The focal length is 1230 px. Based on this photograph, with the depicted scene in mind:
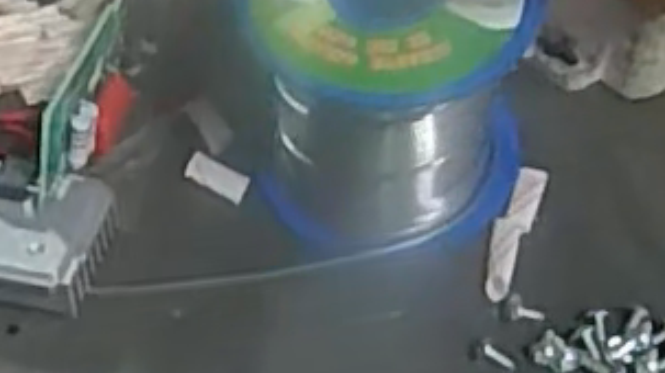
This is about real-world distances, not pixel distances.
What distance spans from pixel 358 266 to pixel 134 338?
5.5 centimetres

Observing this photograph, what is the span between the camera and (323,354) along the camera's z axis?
27.8cm

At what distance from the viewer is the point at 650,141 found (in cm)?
32.0

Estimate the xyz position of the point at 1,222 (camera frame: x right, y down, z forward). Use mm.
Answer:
(-76, 8, 282)

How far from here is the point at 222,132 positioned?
0.315m

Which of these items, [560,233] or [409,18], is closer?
[409,18]

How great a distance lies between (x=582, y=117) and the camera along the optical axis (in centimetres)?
32.4

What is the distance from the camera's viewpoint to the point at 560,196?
0.306 m

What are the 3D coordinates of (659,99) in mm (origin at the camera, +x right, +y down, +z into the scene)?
(87, -23, 330)

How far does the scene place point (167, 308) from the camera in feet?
0.934

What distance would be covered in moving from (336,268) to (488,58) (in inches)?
2.70

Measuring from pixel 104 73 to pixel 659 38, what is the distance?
138 millimetres

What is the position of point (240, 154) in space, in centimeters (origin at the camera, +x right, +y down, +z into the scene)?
(-2.3, -0.8, 30.9)

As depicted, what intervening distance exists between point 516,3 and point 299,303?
0.278 feet

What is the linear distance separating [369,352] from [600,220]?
6.8 centimetres

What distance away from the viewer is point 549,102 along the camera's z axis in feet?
1.068

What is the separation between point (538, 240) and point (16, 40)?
15.3cm

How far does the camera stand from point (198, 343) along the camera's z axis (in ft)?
0.916

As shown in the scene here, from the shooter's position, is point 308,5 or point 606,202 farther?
point 606,202

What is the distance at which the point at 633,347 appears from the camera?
0.908 feet
